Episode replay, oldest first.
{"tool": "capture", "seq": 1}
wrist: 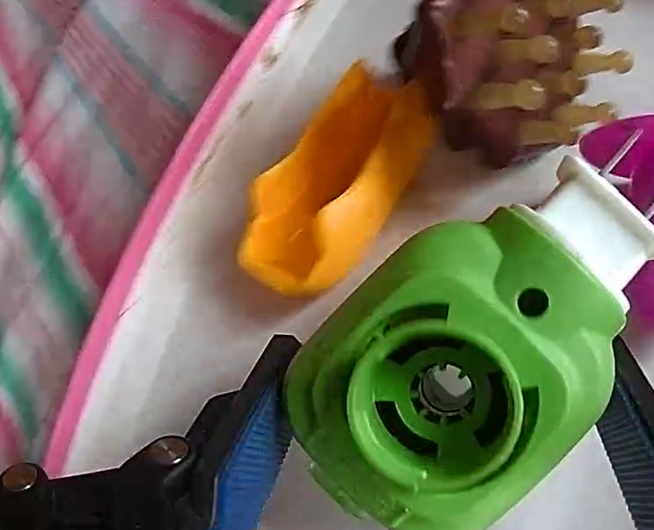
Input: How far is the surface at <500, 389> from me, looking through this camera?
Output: It's roughly 8.1 cm from the lens.
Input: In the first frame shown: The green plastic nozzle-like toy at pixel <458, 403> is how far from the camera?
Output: Its depth is about 8.7 cm.
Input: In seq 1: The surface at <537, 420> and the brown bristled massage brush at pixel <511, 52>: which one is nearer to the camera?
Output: The surface at <537, 420>.
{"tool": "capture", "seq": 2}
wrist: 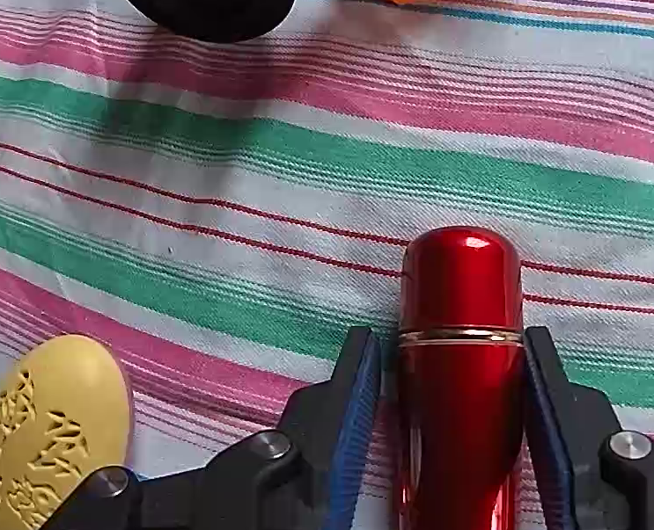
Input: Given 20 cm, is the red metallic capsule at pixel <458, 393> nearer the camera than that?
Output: Yes
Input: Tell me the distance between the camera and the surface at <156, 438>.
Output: I'd say 13.2 cm.
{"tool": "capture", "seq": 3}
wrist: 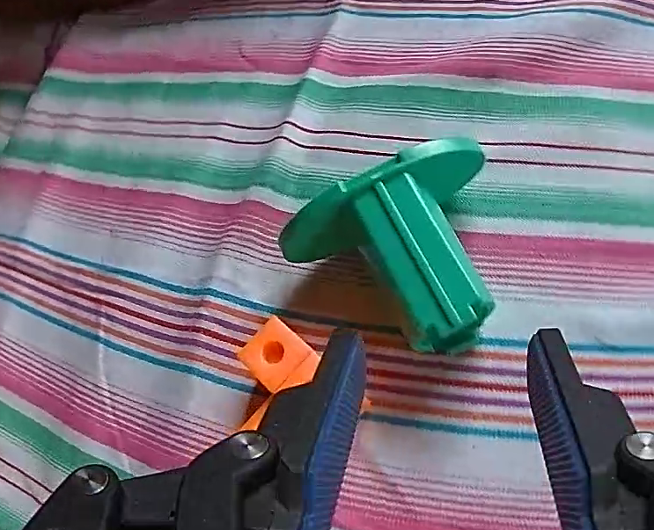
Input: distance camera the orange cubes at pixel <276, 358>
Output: Close to 17.4 cm.
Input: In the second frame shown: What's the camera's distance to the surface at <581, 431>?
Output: About 7.9 cm.
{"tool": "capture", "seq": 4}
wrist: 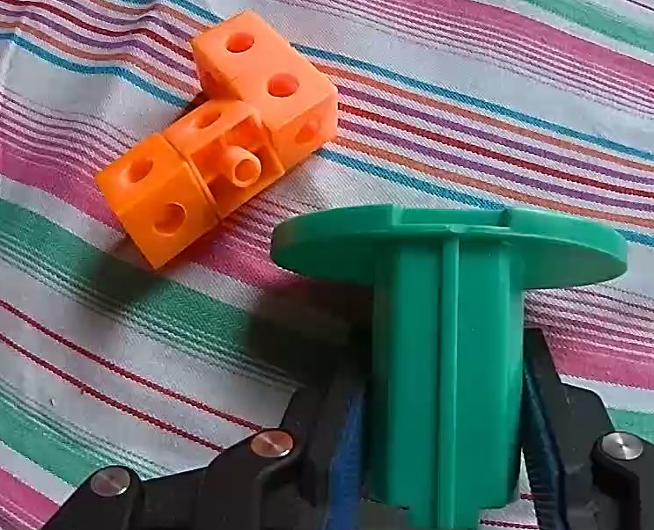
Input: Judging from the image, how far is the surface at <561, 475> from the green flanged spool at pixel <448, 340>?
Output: It's about 2.9 cm.
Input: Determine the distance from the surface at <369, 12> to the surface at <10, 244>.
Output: ~12.5 cm
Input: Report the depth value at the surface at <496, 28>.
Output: Depth: 15.0 cm.
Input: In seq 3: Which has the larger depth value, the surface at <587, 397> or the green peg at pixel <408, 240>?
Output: I think the green peg at pixel <408, 240>.
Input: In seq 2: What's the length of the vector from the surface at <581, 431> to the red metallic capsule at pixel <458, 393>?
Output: About 2.6 cm, straight-line.
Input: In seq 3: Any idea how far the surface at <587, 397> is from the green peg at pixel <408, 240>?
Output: Roughly 7.9 cm in a straight line.
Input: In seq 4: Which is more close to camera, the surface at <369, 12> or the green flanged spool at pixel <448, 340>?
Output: That would be the green flanged spool at pixel <448, 340>.
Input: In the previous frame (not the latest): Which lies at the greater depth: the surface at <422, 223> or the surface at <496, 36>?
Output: The surface at <496, 36>, I'd say.
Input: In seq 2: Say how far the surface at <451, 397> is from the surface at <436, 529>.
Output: About 2.9 cm apart.
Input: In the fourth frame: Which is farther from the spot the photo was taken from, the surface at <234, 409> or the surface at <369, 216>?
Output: Farther: the surface at <234, 409>
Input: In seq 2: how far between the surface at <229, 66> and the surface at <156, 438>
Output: They're about 10.6 cm apart.
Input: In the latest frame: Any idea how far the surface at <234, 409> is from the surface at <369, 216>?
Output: 5.6 cm
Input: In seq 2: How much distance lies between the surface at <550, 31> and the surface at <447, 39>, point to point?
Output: That's roughly 3.0 cm.
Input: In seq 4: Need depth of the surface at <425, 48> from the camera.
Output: Depth: 14.8 cm.
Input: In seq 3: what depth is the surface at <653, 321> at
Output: That's 15.2 cm.
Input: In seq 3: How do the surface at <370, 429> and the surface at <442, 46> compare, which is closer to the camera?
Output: Looks like the surface at <370, 429>.
